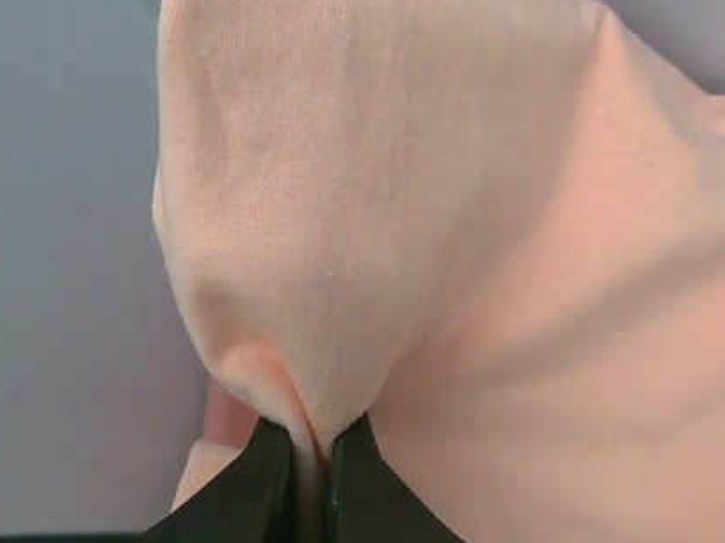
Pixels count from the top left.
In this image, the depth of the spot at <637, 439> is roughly 0.204 m.
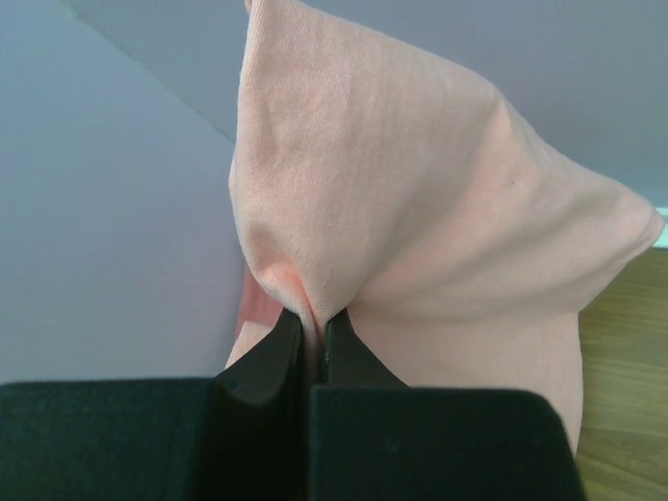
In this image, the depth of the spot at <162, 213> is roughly 0.364 m.
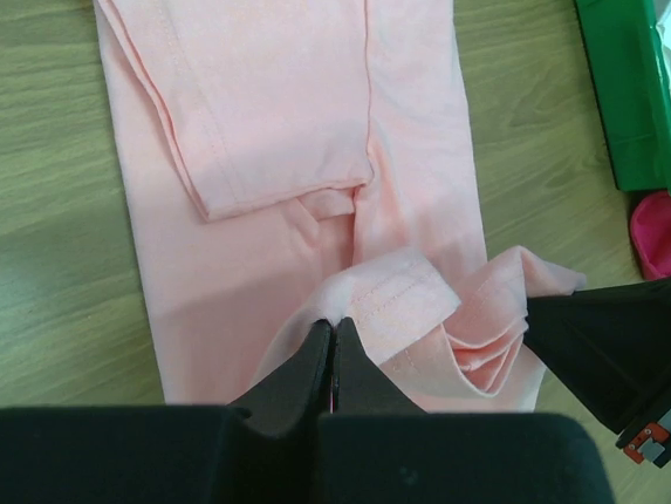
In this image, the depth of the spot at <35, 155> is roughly 0.207 m.
